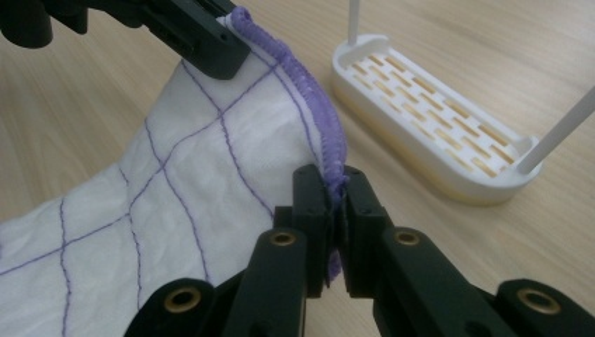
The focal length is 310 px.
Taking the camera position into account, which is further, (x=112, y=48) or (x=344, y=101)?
(x=112, y=48)

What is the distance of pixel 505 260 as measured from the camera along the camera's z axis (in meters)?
0.175

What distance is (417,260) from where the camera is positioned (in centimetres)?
6.1

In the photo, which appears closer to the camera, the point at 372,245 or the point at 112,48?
the point at 372,245

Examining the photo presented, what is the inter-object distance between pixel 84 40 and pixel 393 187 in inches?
13.36

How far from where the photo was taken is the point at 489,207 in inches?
7.59

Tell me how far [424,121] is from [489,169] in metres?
0.052

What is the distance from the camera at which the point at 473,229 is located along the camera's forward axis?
0.185 m

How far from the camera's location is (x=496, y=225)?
18.6 centimetres

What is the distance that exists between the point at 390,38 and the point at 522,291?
11.24 inches

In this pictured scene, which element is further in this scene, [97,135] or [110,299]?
[97,135]

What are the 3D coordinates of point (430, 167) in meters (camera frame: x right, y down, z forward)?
(0.086, 0.000, 0.196)

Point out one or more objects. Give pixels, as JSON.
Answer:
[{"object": "purple hem", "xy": [336, 169]}]

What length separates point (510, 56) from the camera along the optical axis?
0.886ft

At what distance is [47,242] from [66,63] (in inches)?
7.51

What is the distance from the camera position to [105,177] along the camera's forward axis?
21.8cm

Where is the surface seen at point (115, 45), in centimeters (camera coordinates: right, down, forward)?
(-18.3, -12.4, 30.7)

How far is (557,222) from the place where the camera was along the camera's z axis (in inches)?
7.28
